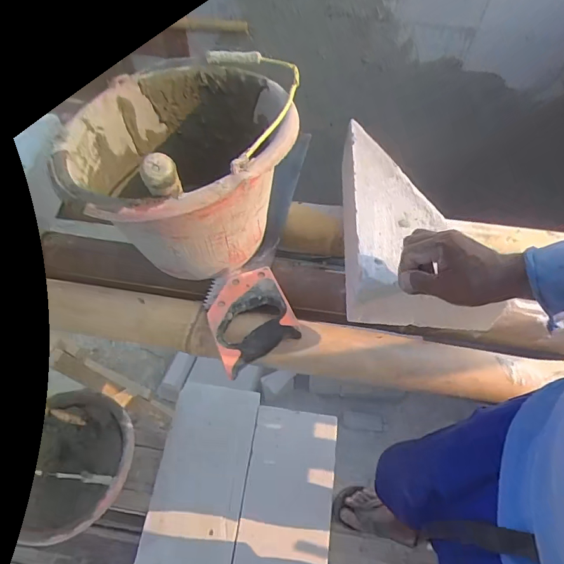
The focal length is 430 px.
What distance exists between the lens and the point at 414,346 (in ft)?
1.962

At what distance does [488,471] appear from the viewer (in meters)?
0.474

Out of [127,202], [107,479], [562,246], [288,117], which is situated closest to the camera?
[562,246]

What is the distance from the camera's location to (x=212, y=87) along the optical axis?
63.8 cm

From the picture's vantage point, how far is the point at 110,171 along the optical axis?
613 mm

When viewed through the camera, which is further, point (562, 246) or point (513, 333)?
point (513, 333)

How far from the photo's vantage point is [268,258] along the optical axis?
668 mm

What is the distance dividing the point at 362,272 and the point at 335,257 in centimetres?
17.5

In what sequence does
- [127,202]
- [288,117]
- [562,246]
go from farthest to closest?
[288,117], [127,202], [562,246]

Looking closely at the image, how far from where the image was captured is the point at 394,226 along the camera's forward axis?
58.7cm

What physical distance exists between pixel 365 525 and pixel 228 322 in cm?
70.2

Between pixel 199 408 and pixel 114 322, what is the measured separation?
50.3 centimetres

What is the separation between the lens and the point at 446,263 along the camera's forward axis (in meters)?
0.436

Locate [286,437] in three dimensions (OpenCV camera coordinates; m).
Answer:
(0.012, 0.376, 1.051)

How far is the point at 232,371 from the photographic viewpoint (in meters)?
0.531

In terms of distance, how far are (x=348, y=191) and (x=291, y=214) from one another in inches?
4.05

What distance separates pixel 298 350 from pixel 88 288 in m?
0.324

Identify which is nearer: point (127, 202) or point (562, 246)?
point (562, 246)

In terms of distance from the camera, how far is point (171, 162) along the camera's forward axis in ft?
1.402

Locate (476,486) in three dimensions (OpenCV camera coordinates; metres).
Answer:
(0.216, 0.228, 0.482)

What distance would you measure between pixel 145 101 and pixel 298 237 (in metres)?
0.307

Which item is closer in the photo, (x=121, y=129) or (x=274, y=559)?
(x=121, y=129)

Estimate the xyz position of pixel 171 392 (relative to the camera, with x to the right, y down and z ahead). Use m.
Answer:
(-0.685, 0.685, 2.682)
